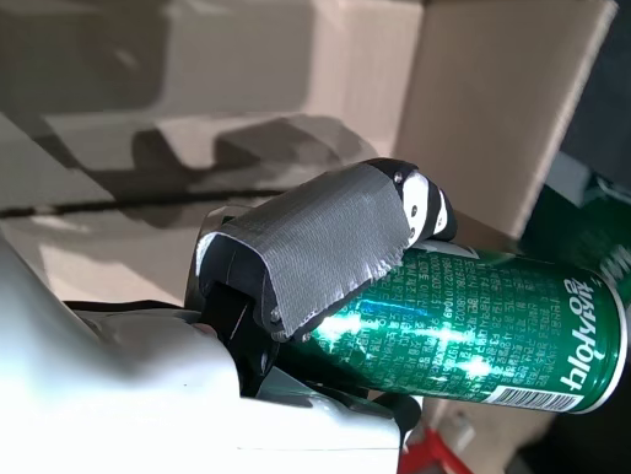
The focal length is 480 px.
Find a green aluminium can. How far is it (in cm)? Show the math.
Position in the image: (463, 323)
Opposite edges: (447, 396), (464, 248)
Size in the image = √((464 − 447)² + (396 − 248)²) = 149 px
Physical size ≈ 4.3 cm
Depth = focal length × physical size / size in the image = 480 × 4.3 / 149 = 13.9 cm
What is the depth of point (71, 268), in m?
0.214
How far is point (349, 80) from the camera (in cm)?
21.8
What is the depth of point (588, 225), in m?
0.208
